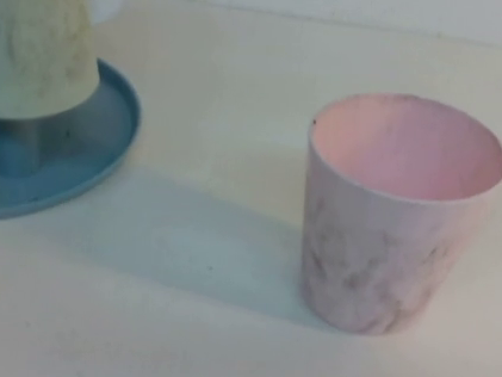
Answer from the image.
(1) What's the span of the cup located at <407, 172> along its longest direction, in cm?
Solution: Probably 10.1cm.
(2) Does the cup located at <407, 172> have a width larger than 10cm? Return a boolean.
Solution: false
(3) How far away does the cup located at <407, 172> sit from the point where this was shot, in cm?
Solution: The camera is 32.8cm from the cup located at <407, 172>.
